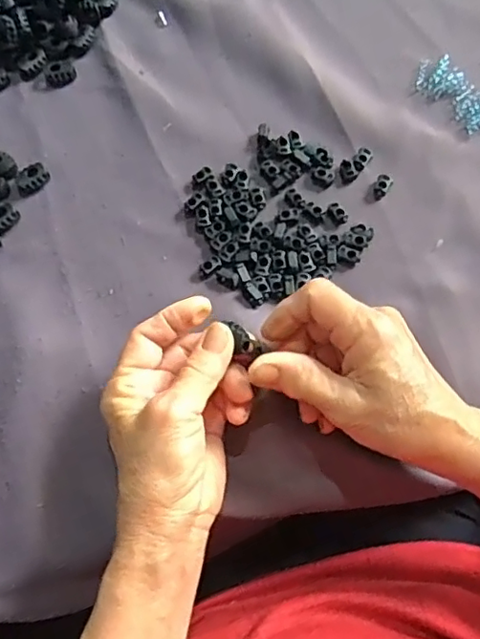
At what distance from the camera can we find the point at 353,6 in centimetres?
44.5

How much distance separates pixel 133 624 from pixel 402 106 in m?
0.36

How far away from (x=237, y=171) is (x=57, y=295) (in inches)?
5.67

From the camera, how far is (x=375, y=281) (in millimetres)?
360

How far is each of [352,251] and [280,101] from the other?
127 mm

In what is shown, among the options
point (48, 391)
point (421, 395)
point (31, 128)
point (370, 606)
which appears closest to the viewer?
point (421, 395)

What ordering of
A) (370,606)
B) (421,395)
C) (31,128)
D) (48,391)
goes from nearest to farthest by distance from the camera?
1. (421,395)
2. (370,606)
3. (48,391)
4. (31,128)

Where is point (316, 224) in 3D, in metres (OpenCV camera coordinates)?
(0.051, -0.062, 0.379)

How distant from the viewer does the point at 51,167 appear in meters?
0.41

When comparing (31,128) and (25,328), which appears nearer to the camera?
(25,328)

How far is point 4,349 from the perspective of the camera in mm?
363

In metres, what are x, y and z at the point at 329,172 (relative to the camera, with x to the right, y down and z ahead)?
(0.061, -0.100, 0.391)

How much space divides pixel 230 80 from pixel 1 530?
0.33m

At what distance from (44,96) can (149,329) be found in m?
0.22

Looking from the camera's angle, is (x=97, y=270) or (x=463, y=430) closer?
(x=463, y=430)

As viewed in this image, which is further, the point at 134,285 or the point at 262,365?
the point at 134,285

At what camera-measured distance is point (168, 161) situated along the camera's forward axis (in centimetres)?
40.7

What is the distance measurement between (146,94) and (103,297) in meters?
0.16

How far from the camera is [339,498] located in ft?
1.11

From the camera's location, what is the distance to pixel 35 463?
0.34 meters

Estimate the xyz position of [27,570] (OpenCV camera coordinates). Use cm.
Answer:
(-11.7, 14.0, 32.9)

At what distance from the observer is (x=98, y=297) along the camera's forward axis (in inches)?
14.80

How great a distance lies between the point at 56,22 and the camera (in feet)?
1.45
